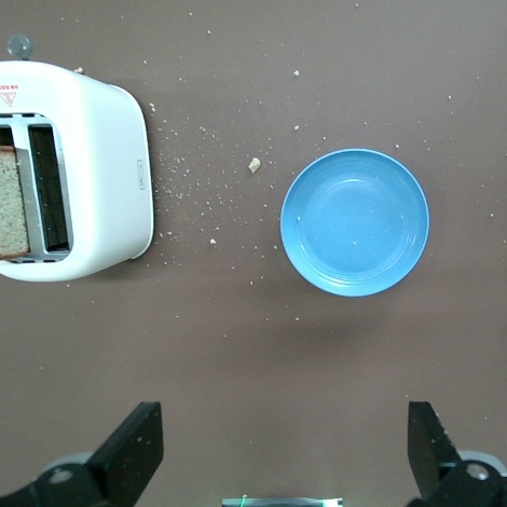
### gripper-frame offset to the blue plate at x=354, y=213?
6.6cm right; 8.0cm up; 41.6cm forward

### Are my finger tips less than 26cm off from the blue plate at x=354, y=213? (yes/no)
No

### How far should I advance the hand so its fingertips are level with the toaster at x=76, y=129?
About 26.2cm

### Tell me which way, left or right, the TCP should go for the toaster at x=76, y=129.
Left

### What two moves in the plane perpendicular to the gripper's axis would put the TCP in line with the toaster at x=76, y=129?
22.6cm left; 16.2cm up

